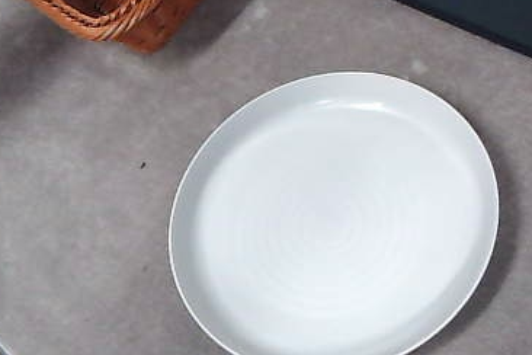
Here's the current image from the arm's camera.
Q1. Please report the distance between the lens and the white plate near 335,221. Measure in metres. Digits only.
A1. 0.379

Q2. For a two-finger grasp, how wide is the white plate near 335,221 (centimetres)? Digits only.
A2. 18.6

